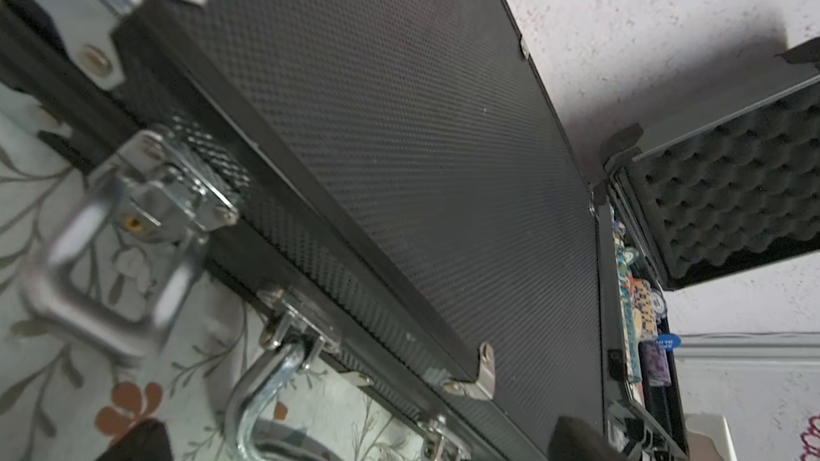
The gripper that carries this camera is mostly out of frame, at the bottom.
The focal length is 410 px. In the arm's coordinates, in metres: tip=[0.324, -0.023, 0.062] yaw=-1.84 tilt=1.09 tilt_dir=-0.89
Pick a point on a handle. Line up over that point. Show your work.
Handle: at (90, 214)
Going straight down, the gripper lands at: (259, 422)
Error right in the picture ≈ -0.060 m
Error up in the picture ≈ 0.041 m
Picture right, in the arm's axes = (cos(yaw), sin(yaw)) = (cos(-1.84), sin(-1.84)) = (-0.266, -0.964)
Picture up, in the arm's axes = (-sin(yaw), cos(yaw)) = (0.964, -0.266)
Move = error right × picture right + error up × picture up = -0.060 × (-0.266, -0.964) + 0.041 × (0.964, -0.266) = (0.055, 0.047) m
Target = tip + move = (0.324, -0.023) + (0.055, 0.047) = (0.379, 0.024) m
Distance to move = √(0.055² + 0.047²) = 0.072 m
Lined up to begin with (within 0.02 m)? 0.072 ≥ 0.02, so no
